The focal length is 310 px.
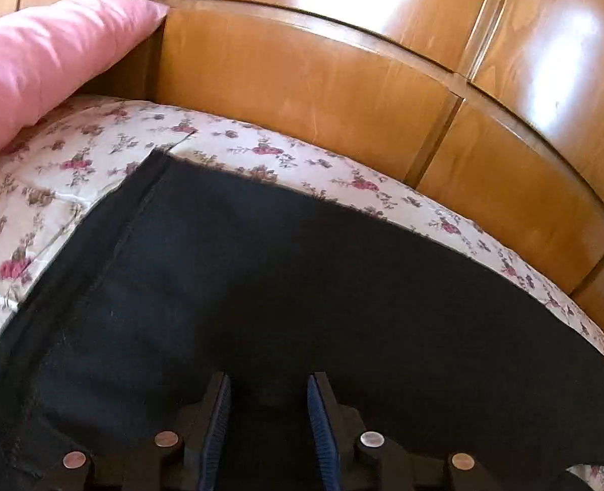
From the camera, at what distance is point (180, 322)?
12.2cm

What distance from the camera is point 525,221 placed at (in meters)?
0.36

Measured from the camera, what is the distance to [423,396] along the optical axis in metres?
0.13

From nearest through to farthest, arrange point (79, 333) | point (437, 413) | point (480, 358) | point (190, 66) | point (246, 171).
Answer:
point (79, 333) → point (437, 413) → point (480, 358) → point (246, 171) → point (190, 66)

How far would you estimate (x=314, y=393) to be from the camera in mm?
98

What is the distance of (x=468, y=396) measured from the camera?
137 millimetres

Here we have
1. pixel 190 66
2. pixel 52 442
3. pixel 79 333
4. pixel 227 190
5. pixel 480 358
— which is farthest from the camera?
pixel 190 66

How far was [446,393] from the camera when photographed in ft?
0.44

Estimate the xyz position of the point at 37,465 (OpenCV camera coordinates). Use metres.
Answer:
(-0.091, 0.072, 0.055)

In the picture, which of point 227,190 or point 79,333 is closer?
point 79,333

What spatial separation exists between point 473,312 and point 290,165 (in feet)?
0.64

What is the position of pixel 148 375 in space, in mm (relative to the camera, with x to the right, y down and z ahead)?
(-58, 48, 99)

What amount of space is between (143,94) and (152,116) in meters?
0.12

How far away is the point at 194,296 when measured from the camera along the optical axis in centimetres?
13.4

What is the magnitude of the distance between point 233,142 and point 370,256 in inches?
7.03

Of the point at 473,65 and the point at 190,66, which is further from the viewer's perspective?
the point at 190,66

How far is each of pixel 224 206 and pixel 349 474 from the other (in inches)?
6.23

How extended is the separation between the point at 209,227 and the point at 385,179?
0.22m

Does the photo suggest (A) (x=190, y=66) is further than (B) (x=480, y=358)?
Yes

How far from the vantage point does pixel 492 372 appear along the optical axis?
15.2 cm

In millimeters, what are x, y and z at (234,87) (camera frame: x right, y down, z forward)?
(-79, -204, 351)

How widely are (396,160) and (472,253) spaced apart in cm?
15.6

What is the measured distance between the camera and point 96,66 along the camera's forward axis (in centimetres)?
23.8
